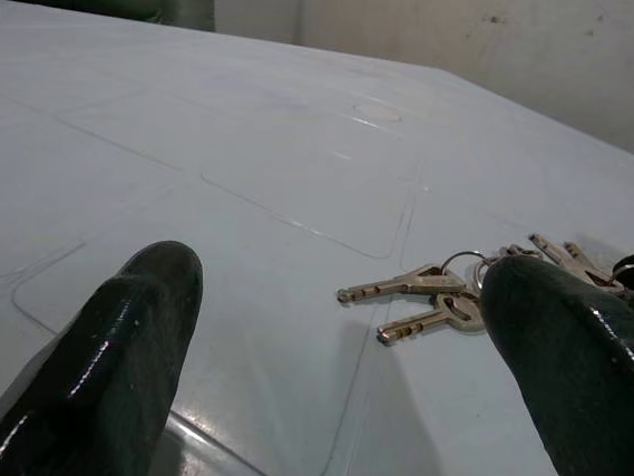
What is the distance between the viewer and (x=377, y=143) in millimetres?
360

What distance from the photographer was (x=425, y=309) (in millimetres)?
173

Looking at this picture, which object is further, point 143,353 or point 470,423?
point 470,423

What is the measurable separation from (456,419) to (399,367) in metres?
0.022

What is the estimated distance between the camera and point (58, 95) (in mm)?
300

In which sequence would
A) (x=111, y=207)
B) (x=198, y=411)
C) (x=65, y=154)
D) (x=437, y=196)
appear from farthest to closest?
(x=437, y=196) → (x=65, y=154) → (x=111, y=207) → (x=198, y=411)

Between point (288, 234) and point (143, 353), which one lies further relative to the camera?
point (288, 234)

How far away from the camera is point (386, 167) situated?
31.2 cm

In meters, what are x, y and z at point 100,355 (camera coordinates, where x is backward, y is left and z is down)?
(-0.061, 0.029, 0.016)

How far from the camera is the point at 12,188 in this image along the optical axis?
18.6cm

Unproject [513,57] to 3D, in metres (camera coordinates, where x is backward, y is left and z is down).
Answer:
(-0.878, -0.384, -0.354)

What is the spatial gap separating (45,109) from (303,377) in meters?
0.243

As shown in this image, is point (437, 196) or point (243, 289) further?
point (437, 196)

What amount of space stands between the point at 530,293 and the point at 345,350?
0.238 ft

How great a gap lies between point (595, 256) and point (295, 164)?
0.180 metres

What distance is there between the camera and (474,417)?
13.2 centimetres

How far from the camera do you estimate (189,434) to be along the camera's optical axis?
4.29 inches

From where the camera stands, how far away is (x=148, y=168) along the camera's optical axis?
0.231m

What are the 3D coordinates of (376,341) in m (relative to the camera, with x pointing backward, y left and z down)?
(-0.152, -0.020, 0.034)

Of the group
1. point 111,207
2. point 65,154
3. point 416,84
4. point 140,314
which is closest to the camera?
point 140,314

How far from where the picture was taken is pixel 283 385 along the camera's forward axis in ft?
0.422

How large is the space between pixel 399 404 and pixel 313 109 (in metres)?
0.325

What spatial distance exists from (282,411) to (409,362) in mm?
47
